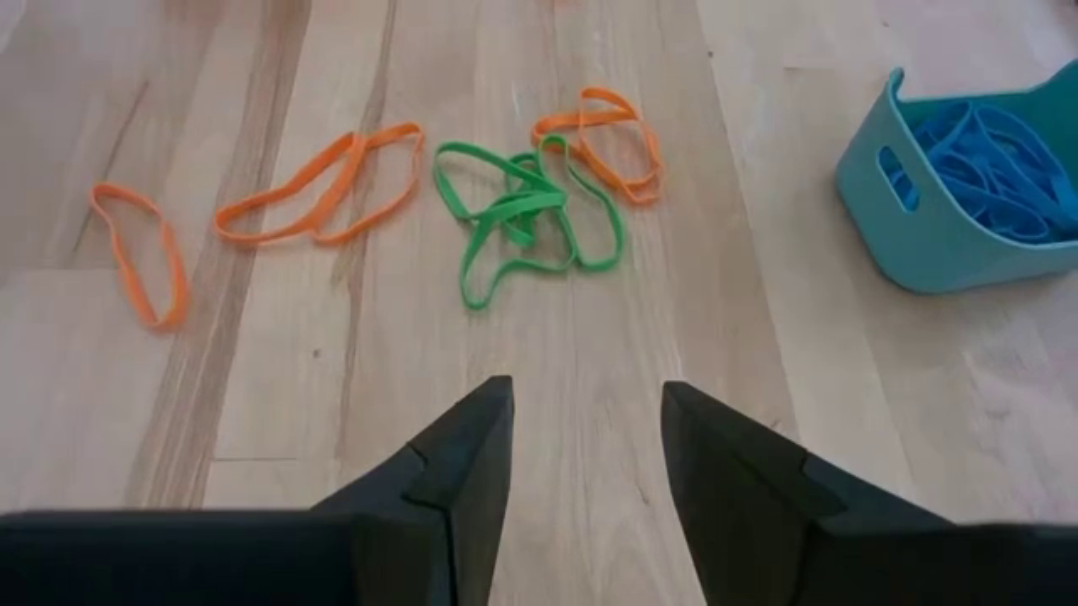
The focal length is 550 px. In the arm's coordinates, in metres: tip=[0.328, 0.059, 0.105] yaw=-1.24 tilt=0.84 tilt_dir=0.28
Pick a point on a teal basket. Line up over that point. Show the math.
Teal basket: at (937, 253)
Spot straight below the gripper: (549, 490)
Error right in the picture ≈ 0.168 m
Error up in the picture ≈ 0.097 m
Picture right, in the arm's axes = (cos(yaw), sin(yaw)) = (cos(-1.24), sin(-1.24)) = (0.325, -0.946)
Picture up, in the arm's axes = (-sin(yaw), cos(yaw)) = (0.946, 0.325)
Move = error right × picture right + error up × picture up = 0.168 × (0.325, -0.946) + 0.097 × (0.946, 0.325) = (0.146, -0.127) m
Goal = tip + move = (0.328, 0.059) + (0.146, -0.127) = (0.474, -0.068) m
Length of the move = √(0.146² + (-0.127)²) = 0.194 m
Already lined up (within 0.02 m)? 0.194 ≥ 0.02, so no
